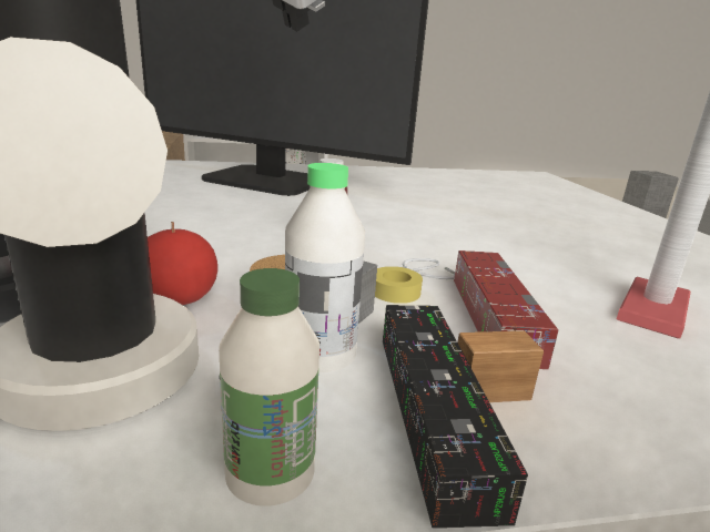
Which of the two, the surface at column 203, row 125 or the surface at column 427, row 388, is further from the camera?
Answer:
The surface at column 203, row 125.
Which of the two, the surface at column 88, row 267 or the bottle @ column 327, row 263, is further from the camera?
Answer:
The bottle @ column 327, row 263.
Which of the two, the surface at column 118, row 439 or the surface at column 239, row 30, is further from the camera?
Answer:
The surface at column 239, row 30.
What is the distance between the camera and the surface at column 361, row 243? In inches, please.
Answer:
Roughly 14.4 in.
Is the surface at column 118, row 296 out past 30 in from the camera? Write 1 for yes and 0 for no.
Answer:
0
